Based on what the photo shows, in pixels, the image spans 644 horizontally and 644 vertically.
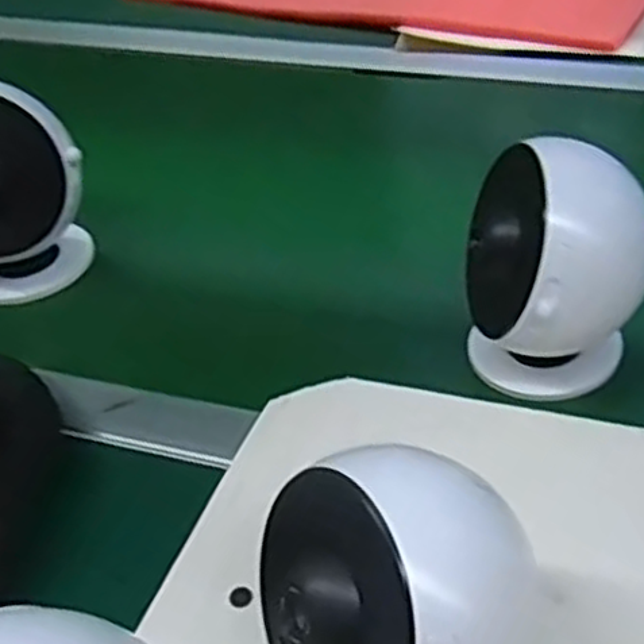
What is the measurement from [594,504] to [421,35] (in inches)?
21.05

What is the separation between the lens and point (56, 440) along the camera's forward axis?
484 millimetres

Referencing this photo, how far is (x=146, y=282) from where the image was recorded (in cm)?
62.9

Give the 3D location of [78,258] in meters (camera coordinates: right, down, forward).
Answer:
(-0.160, -0.039, 0.638)

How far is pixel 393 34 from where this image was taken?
839mm

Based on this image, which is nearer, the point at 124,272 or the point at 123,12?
the point at 124,272

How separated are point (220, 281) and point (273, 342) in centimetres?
6.5

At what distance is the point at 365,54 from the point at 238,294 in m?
0.318

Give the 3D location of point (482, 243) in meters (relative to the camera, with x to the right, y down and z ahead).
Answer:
(0.082, -0.039, 0.456)

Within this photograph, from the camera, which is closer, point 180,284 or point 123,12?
point 180,284

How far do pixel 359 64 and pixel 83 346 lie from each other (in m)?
0.373

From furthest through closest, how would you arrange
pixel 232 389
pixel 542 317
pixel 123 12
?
pixel 123 12
pixel 232 389
pixel 542 317

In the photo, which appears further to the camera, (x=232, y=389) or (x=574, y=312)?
(x=232, y=389)

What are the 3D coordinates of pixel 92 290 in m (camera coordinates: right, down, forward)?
(-0.151, -0.017, 0.632)

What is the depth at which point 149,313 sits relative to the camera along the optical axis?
62.0cm

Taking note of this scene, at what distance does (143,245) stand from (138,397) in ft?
0.511

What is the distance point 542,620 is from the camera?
36.4cm

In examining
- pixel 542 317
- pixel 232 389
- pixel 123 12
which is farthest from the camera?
pixel 123 12

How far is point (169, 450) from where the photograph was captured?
1.567 feet

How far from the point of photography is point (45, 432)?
0.488m

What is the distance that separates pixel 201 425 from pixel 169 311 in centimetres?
14.3

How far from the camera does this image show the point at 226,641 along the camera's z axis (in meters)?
0.394

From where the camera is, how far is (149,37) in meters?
0.922
